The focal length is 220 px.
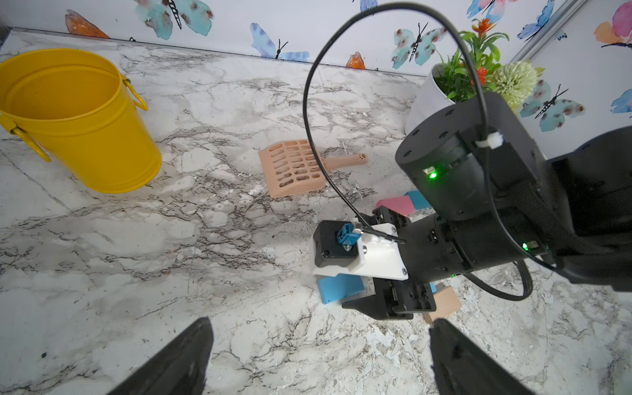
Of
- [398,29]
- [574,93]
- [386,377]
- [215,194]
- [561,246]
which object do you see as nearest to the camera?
[561,246]

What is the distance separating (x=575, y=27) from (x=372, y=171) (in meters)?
0.696

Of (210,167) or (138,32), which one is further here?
(138,32)

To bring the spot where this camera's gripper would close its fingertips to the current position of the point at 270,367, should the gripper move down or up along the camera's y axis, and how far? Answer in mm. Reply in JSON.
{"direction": "down", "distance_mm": 122}

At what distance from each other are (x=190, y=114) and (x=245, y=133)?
0.307 feet

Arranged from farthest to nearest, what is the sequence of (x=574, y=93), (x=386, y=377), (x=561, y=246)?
(x=574, y=93) > (x=386, y=377) > (x=561, y=246)

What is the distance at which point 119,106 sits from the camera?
0.227 meters

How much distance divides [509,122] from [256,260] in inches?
10.94

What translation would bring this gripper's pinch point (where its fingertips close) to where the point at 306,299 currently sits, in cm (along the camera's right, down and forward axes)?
(-1.6, 6.8, 19.0)

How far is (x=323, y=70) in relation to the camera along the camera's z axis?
520 millimetres

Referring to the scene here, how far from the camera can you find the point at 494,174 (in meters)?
0.130

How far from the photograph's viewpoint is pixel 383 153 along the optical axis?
1.450 ft

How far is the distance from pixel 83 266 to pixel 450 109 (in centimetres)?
38.2

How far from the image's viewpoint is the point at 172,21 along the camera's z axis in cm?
42.3

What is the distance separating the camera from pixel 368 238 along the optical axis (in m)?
0.197

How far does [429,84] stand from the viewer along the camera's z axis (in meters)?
0.393

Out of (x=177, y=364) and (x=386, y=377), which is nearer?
(x=177, y=364)

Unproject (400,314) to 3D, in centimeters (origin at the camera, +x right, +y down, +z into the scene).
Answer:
(7.5, 9.7, 20.3)

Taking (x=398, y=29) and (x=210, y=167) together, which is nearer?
(x=210, y=167)

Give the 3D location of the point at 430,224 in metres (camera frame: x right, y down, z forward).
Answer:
(0.095, 0.019, 0.188)

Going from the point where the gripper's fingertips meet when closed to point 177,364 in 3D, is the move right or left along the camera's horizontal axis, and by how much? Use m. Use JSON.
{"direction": "left", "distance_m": 0.046}

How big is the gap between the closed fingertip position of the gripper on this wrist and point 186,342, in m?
0.050

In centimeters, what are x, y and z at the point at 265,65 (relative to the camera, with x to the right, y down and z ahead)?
(-11.5, -27.2, 47.4)

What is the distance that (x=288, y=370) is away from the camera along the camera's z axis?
0.815 ft

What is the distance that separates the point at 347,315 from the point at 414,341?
9.7 centimetres

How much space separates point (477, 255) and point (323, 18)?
532 millimetres

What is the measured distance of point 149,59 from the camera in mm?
402
